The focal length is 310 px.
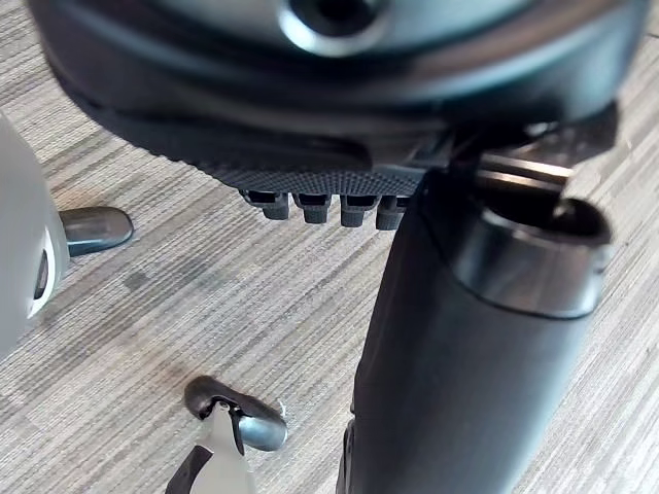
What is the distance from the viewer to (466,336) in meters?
0.07

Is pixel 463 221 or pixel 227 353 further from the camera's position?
pixel 227 353

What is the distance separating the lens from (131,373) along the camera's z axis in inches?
20.80

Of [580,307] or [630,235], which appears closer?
[580,307]

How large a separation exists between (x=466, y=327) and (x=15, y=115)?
728 mm

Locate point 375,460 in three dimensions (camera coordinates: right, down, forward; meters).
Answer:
(0.011, 0.065, 0.100)

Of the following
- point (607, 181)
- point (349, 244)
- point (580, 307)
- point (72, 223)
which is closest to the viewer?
point (580, 307)

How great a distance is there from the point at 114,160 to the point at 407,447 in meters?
0.63

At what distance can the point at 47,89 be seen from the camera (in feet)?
1.61

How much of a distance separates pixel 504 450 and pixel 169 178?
0.61m

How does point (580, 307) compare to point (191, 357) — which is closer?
point (580, 307)

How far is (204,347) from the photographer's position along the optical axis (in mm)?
558

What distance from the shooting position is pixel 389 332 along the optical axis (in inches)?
3.60

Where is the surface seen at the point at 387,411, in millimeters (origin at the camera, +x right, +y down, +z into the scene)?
(14, 47, 97)

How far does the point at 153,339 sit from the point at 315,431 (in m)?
0.35

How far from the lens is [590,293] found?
0.233 feet

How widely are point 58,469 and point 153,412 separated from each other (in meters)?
0.17

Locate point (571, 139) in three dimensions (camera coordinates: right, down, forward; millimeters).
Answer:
(52, -28, 69)

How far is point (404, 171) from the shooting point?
0.198ft

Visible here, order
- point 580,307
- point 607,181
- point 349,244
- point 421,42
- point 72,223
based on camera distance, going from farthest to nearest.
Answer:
1. point 607,181
2. point 349,244
3. point 72,223
4. point 580,307
5. point 421,42

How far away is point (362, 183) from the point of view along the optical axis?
0.08m

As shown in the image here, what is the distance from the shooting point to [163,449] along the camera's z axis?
541 millimetres

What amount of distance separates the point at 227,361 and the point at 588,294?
59.4 centimetres
